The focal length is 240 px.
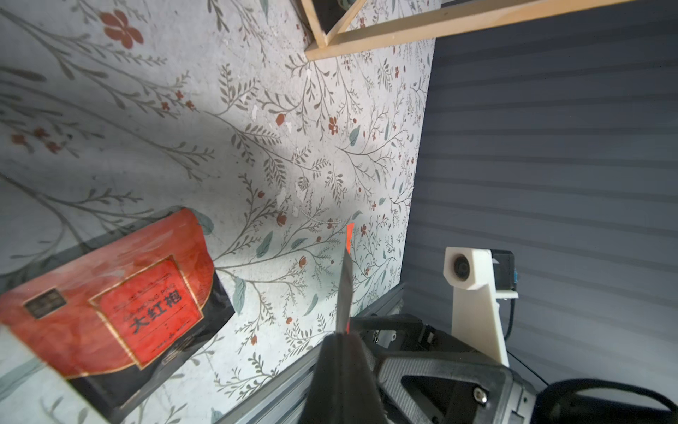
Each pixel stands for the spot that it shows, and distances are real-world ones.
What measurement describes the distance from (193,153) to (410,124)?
44.3cm

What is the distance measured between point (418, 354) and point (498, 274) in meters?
0.107

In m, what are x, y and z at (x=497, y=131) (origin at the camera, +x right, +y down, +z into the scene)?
(0.367, -0.173, 0.550)

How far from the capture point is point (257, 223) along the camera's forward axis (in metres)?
0.192

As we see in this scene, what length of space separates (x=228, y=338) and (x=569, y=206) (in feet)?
2.110

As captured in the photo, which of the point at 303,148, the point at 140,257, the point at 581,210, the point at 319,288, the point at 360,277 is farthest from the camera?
the point at 581,210

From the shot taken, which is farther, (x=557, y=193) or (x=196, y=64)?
(x=557, y=193)

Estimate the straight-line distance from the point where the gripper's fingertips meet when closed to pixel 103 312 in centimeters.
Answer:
11.4

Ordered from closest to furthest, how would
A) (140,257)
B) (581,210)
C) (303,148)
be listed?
(140,257) → (303,148) → (581,210)

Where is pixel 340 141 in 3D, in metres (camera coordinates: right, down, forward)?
(0.002, -0.077, 0.278)

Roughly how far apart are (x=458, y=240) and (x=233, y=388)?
54.9 centimetres

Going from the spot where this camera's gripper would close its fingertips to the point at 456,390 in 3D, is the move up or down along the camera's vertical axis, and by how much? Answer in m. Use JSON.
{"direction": "down", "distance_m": 0.064}

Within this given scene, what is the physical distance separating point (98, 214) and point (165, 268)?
0.040 m

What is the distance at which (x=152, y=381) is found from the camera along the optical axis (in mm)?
139

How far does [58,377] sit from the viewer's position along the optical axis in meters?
0.108

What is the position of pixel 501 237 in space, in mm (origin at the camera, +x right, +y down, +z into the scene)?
(371, 55, 541)

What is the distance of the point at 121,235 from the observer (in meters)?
0.120

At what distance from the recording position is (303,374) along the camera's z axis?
0.927 ft

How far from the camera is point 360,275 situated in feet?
1.249

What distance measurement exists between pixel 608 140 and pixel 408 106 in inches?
15.46

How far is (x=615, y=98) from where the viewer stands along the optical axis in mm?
458

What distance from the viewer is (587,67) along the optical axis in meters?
0.478

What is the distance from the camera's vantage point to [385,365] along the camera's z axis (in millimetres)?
152

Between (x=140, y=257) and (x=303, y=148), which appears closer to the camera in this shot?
(x=140, y=257)

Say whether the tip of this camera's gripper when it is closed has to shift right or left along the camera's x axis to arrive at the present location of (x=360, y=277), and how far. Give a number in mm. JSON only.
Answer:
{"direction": "right", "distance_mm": 35}

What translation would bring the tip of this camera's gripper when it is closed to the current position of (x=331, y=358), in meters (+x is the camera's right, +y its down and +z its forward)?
(-0.002, -0.005, -0.017)

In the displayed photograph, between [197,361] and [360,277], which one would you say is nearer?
[197,361]
